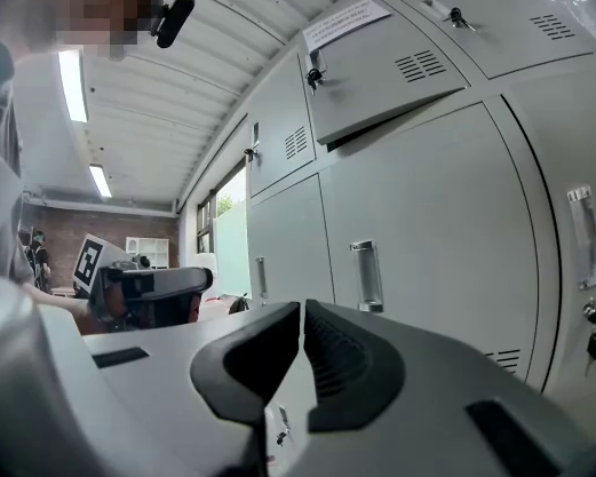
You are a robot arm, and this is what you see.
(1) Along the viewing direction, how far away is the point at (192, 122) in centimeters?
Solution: 168.4
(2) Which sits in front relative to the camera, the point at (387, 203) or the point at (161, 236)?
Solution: point at (387, 203)
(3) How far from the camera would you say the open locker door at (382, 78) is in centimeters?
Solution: 19.5
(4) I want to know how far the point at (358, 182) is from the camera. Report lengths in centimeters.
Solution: 26.0
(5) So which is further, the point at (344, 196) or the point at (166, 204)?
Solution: point at (166, 204)
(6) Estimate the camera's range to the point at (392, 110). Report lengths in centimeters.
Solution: 19.6
